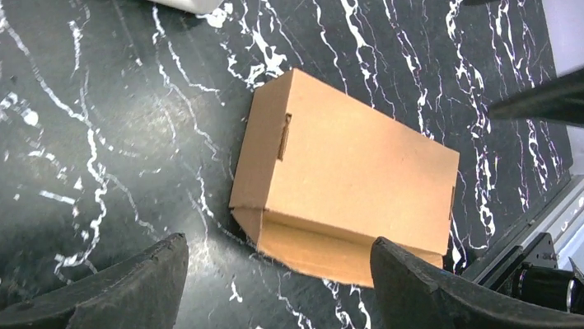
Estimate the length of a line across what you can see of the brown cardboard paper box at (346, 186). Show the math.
Real size ≈ 12.5 cm
Edge pixels: (325, 277), (366, 106)
Size in the image = √((366 - 325)² + (277 - 106)²) = 176 px
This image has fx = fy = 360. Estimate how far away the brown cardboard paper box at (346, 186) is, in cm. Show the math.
Depth = focal length × real size / size in the image = 360 × 12.5 / 176 = 25.6 cm
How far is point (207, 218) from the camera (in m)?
0.244
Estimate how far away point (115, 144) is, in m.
0.213
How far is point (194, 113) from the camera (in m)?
0.239
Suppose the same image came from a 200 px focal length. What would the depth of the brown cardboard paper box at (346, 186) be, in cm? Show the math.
Depth = focal length × real size / size in the image = 200 × 12.5 / 176 = 14.2 cm
